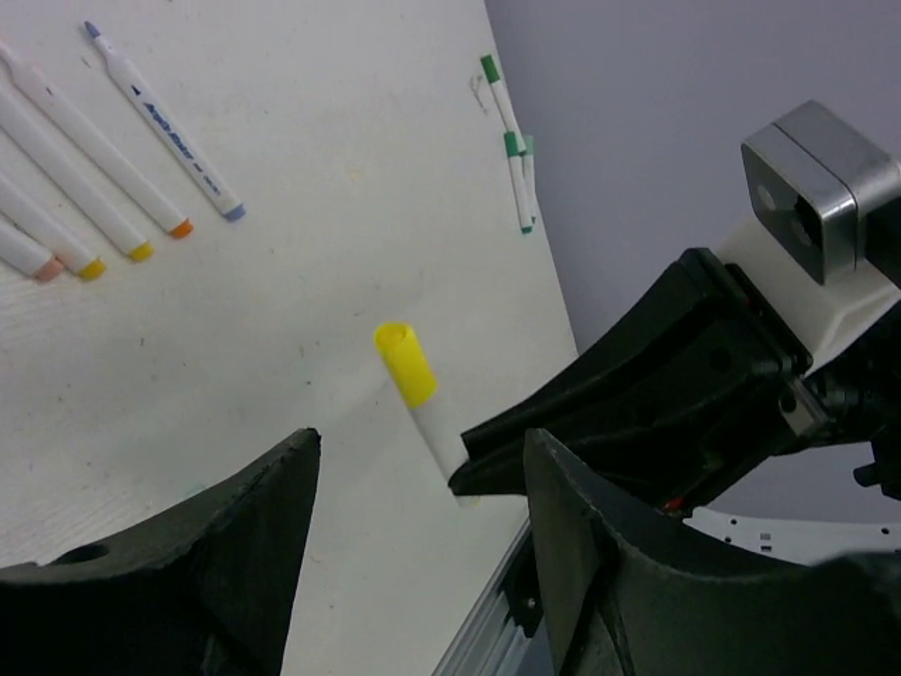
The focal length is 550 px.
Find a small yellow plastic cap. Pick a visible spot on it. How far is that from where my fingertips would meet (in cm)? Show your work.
Where the fingertips would meet: at (429, 433), depth ≈ 14.8 cm
Small yellow plastic cap: at (396, 338), depth ≈ 16.6 cm
Ahead = object depth - fingertip depth = 16.6 - 14.8 = 1.8 cm
Right of the fingertips ≈ -1.1 cm
Down from the fingertips ≈ -2.6 cm
Total distance = √(ahead² + right² + down²) = √(1.8² + (-1.1)² + (-2.6)²) = 3.3 cm
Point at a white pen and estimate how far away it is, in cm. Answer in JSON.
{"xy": [148, 104], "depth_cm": 27.9}
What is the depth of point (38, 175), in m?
0.24
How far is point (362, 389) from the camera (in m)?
0.39
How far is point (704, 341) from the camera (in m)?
0.18
